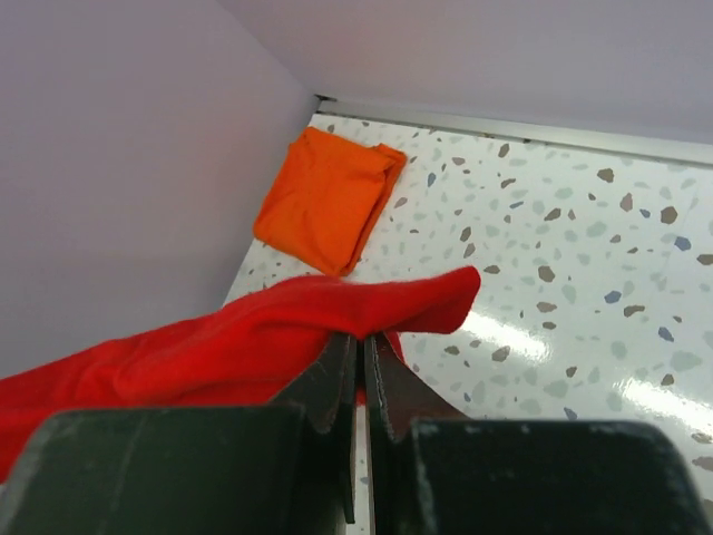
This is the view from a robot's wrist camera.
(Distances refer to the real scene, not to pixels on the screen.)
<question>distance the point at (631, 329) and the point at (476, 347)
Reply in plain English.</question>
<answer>Close to 0.159 m.</answer>
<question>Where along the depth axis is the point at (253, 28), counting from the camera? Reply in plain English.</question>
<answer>Its depth is about 0.660 m.</answer>
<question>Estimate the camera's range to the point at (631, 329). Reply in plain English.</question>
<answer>Maybe 0.429 m.</answer>
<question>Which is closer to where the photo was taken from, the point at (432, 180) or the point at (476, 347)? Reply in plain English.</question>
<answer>It's the point at (476, 347).</answer>
